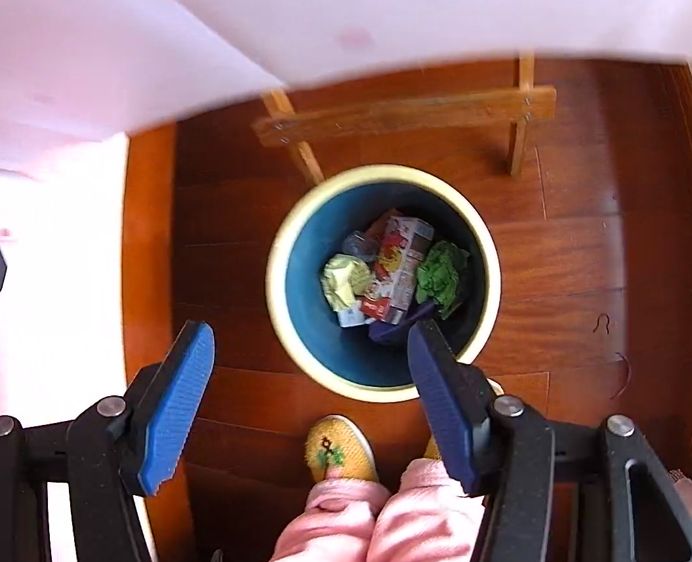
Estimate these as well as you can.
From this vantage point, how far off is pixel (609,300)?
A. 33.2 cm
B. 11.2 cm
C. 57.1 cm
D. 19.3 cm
C
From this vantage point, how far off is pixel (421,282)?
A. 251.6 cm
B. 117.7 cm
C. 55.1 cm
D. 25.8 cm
C
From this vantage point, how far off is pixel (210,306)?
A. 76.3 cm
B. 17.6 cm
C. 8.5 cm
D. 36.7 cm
A
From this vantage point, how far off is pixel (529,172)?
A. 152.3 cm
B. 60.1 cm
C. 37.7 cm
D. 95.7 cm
B
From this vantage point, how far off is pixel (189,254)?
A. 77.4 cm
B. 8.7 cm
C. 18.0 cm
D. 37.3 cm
A
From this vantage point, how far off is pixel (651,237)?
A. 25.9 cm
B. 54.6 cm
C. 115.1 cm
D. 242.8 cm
B
